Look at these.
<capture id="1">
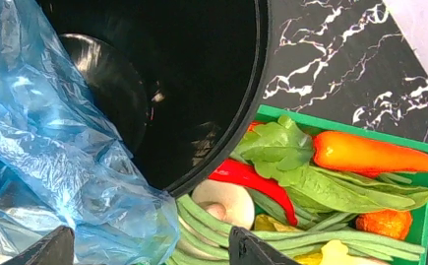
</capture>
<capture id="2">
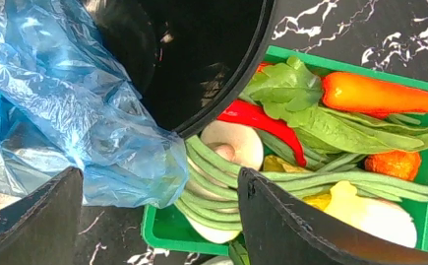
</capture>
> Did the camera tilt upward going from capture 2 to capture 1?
yes
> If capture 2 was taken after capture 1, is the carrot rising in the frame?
yes
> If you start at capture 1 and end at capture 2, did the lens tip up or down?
down
